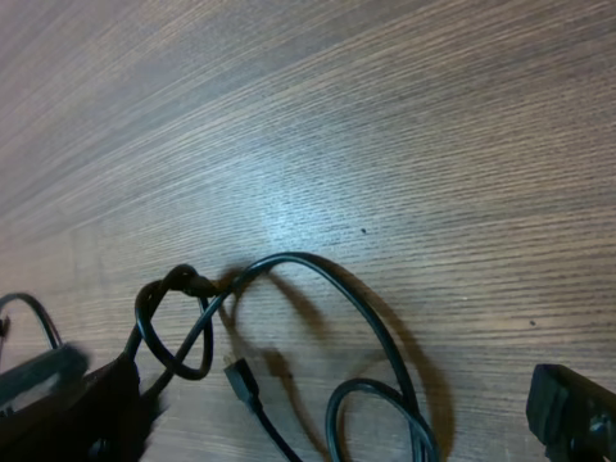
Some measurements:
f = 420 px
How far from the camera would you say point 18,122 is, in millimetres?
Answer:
419 millimeters
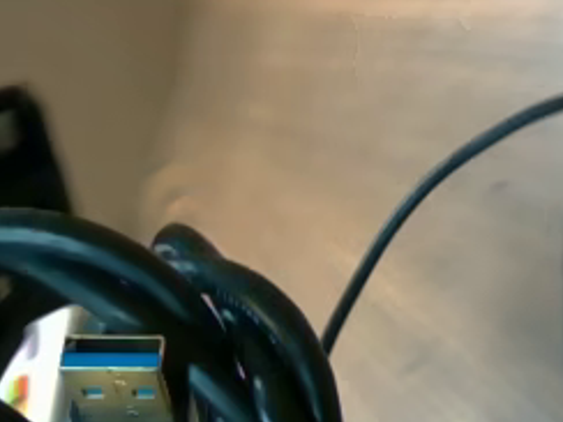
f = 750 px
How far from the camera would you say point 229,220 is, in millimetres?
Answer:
647 millimeters
